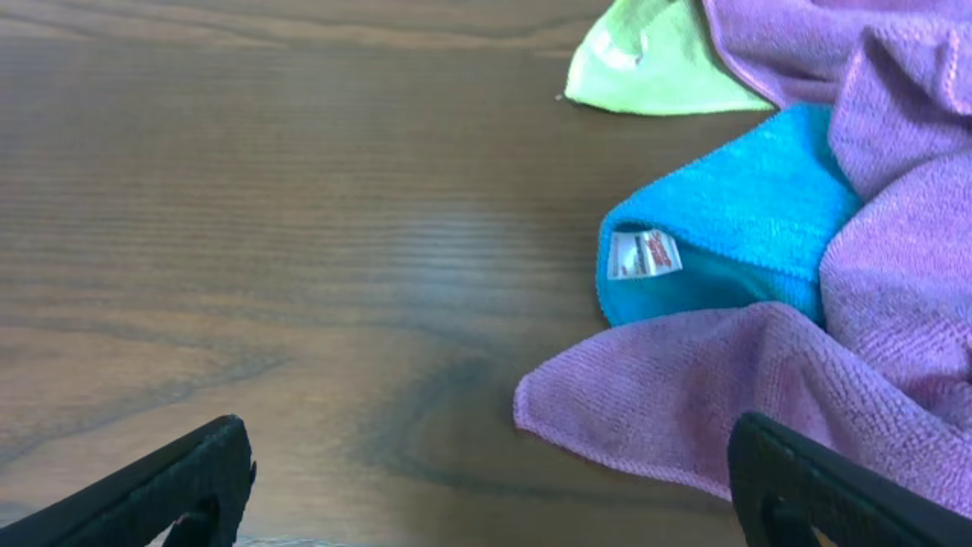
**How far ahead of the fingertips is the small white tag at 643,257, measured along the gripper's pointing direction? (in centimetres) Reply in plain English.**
Along where the gripper points, the separation between its tips and the small white tag at 643,257 is 12 cm.

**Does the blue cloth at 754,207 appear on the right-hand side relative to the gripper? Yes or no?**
Yes.

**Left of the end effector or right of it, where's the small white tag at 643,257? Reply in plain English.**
The lateral correction needed for the small white tag at 643,257 is to the right.

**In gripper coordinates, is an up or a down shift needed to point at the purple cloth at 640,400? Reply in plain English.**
To aim directly at the purple cloth at 640,400, the end effector must shift, in its own frame, down.

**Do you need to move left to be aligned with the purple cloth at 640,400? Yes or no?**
No.

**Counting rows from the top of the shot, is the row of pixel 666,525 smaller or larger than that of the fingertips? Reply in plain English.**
The row number is larger for pixel 666,525.

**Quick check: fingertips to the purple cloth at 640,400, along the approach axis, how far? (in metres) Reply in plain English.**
Along the gripper's pointing direction, the purple cloth at 640,400 lies ahead of the fingertips by 0.06 m.

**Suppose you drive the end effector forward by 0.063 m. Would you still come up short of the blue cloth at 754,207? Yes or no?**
Yes.

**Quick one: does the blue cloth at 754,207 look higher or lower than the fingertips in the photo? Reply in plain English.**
The blue cloth at 754,207 is higher in the photo.

